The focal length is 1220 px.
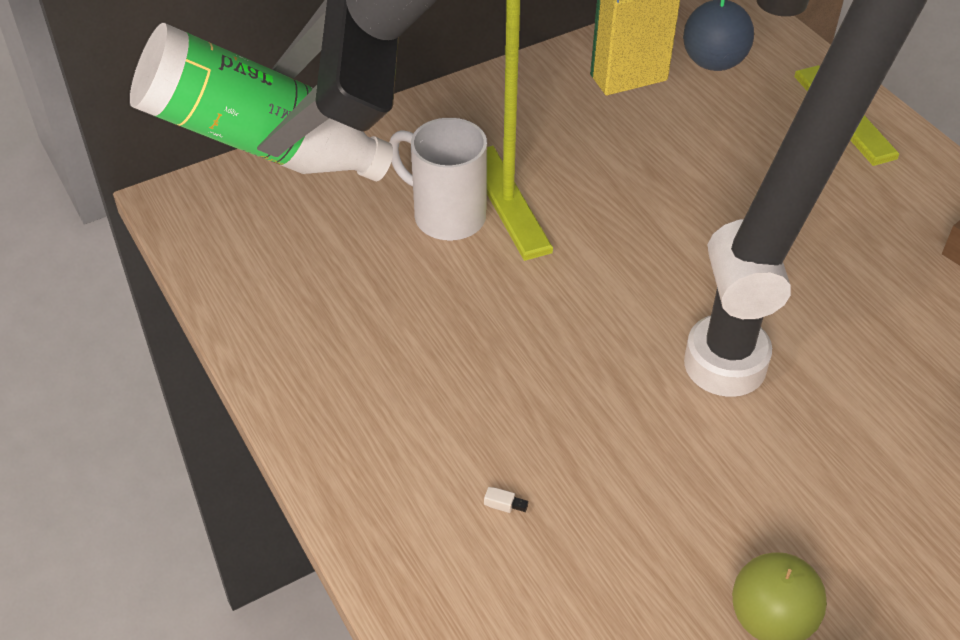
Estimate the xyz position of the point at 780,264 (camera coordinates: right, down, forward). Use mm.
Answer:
(240, -44, 975)

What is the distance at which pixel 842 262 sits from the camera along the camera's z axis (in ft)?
3.869

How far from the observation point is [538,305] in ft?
3.745

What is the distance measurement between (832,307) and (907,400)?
0.118 metres

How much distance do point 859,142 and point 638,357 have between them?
1.255ft

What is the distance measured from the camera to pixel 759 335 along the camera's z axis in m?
1.072

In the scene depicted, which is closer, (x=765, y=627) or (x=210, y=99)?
(x=210, y=99)

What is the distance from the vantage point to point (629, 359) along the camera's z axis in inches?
43.25

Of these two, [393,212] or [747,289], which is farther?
[393,212]

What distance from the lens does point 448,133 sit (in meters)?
1.185

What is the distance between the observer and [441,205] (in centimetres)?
116.4

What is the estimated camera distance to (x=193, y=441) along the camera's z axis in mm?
1573

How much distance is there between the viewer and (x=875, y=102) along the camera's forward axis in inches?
52.78

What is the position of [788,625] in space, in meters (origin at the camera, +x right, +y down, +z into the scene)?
(0.221, 0.219, 0.875)

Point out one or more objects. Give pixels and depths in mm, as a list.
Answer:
- bottle [243, 105]: 806 mm
- mug [446, 187]: 1146 mm

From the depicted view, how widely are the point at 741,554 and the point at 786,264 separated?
1.086 ft

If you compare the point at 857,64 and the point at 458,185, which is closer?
the point at 857,64

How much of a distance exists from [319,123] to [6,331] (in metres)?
1.688
